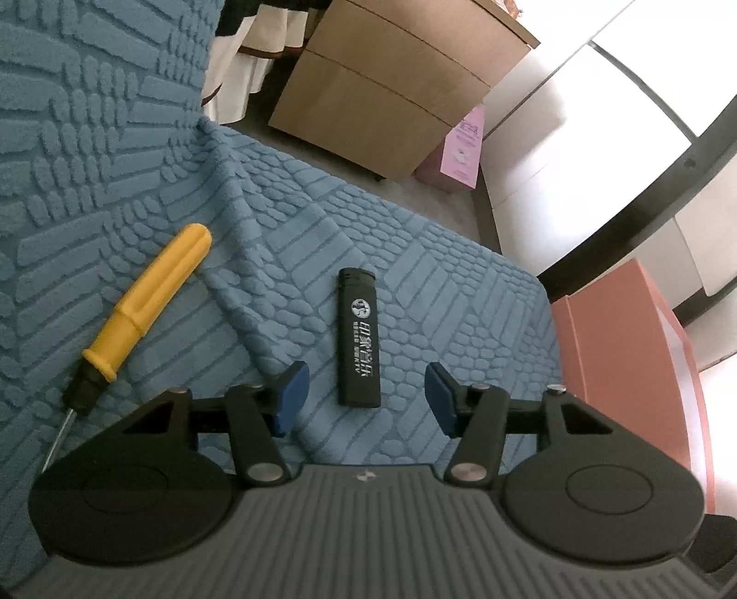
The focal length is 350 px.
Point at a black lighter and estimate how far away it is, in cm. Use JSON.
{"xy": [358, 336], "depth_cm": 20.0}
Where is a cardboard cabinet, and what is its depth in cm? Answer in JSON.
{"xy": [392, 92], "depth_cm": 72.2}
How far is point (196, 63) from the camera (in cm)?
16.1
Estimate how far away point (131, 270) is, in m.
0.15
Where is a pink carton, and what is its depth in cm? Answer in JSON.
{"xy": [460, 147], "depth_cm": 104.0}
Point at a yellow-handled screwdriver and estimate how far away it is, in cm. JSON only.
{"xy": [137, 303], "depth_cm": 13.6}
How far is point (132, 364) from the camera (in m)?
0.14
